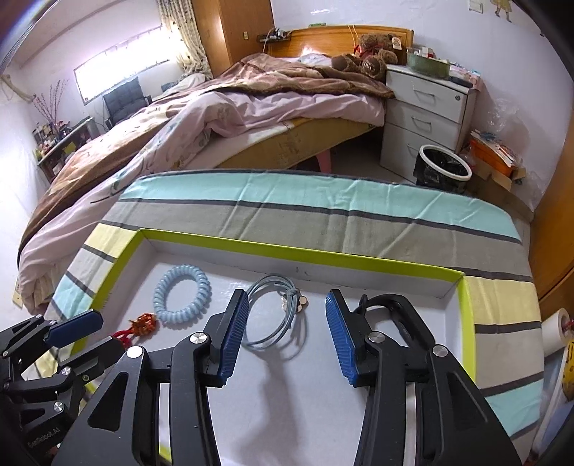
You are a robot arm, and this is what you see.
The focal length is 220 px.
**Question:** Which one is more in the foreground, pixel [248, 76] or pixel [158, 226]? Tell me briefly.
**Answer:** Pixel [158, 226], it seems.

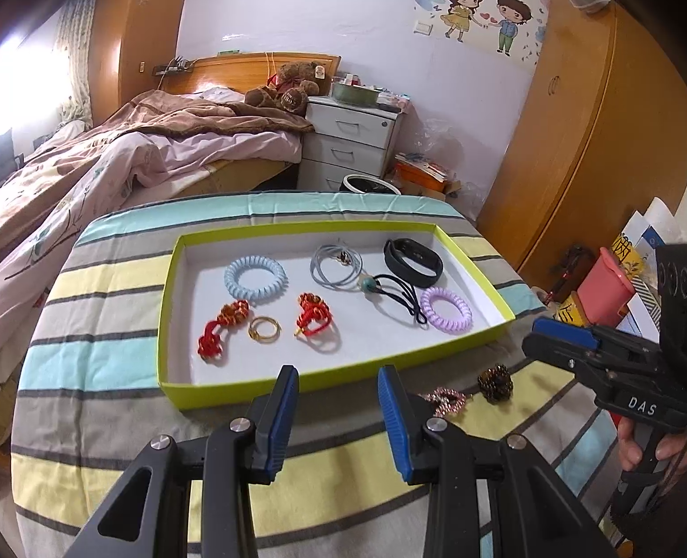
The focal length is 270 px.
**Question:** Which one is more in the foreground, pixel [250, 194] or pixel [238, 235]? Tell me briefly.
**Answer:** Pixel [238, 235], it seems.

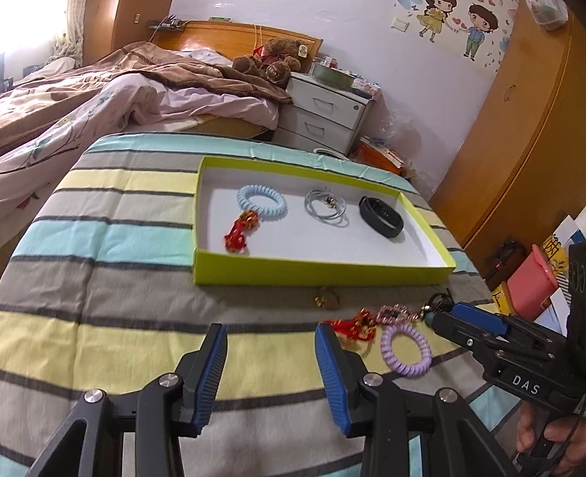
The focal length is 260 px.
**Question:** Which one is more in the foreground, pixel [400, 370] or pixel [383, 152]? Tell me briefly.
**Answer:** Pixel [400, 370], it seems.

